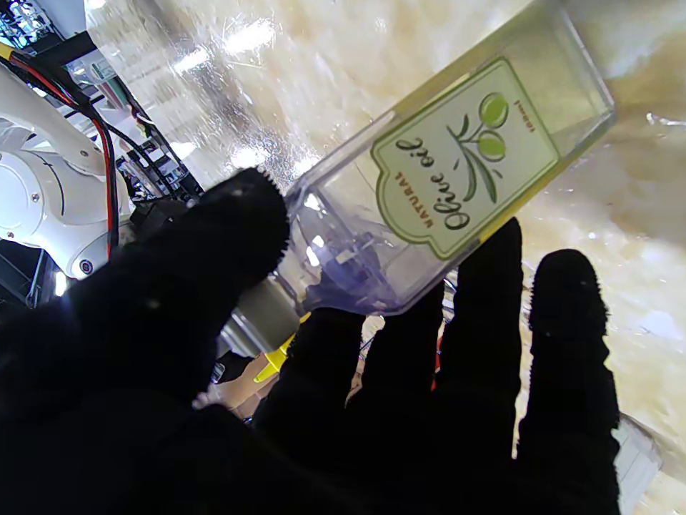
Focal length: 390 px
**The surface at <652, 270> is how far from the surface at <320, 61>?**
0.196 metres

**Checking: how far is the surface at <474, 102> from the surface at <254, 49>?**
0.234 metres

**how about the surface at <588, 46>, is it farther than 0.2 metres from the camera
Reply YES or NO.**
NO

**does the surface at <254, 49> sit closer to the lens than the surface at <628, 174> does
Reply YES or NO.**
NO

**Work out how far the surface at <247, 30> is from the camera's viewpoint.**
0.272 metres

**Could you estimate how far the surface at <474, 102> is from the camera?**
0.100 metres

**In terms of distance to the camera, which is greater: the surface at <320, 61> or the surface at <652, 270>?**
the surface at <320, 61>

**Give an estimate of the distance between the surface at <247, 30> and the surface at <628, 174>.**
0.251 metres

